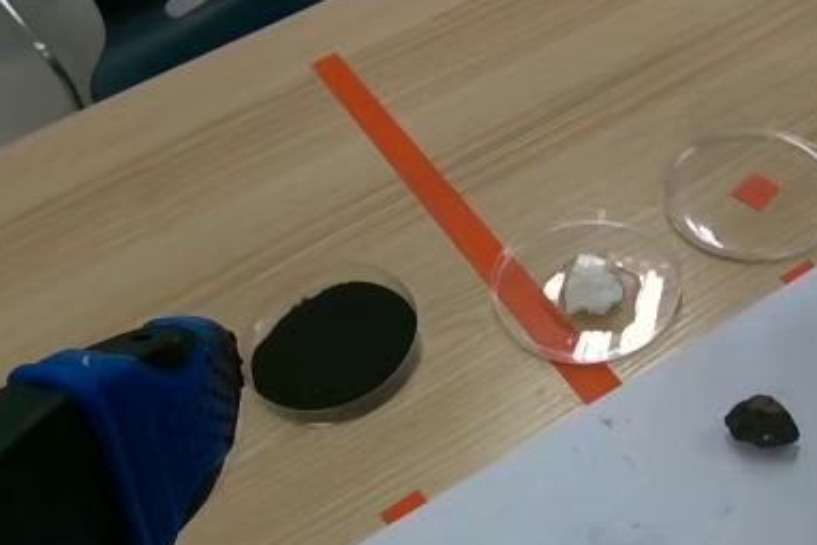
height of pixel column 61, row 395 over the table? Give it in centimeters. Its height is 25.8 centimeters.
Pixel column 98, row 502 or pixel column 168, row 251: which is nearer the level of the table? Pixel column 168, row 251 is lower.
